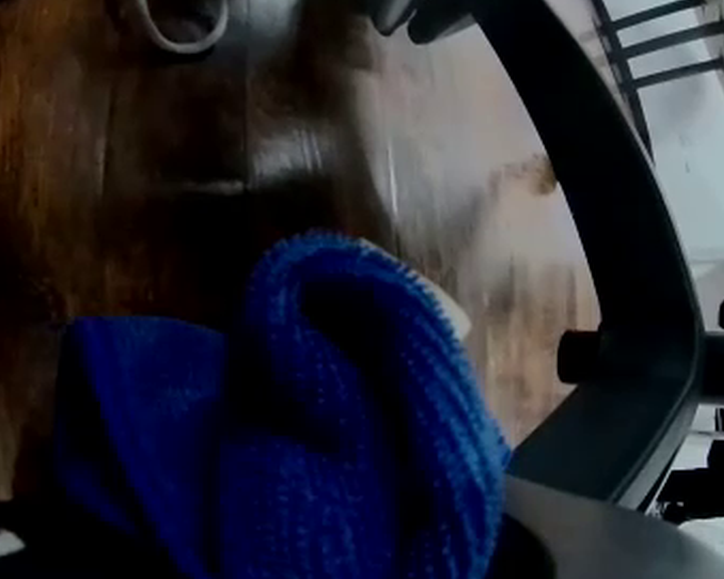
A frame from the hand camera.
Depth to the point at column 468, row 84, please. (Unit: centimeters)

28.7 cm

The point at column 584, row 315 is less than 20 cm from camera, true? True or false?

False

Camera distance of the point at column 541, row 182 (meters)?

0.386 m

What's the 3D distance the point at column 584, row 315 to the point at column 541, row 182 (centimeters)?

25.9 cm

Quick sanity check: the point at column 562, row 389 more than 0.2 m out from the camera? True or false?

True

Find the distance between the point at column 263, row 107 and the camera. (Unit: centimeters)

15.5 cm

